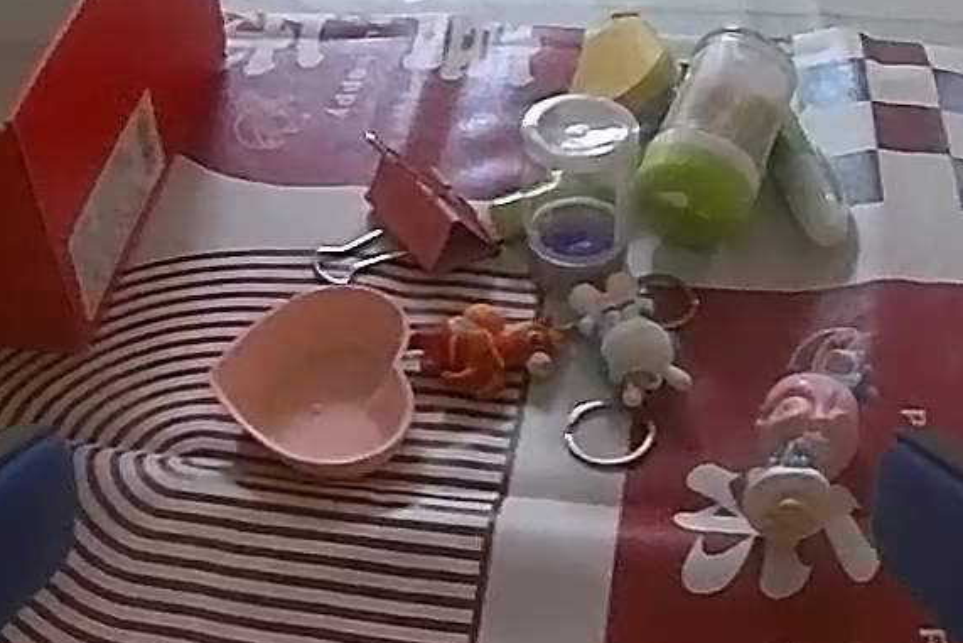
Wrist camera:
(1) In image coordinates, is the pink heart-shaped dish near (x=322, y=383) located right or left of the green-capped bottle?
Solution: left
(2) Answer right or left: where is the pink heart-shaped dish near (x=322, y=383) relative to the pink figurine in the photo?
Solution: left
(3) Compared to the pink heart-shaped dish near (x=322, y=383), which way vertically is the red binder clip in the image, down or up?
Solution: up
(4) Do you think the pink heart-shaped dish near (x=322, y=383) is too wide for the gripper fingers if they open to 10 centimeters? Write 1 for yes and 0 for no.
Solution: 0
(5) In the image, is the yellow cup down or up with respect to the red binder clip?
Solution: up
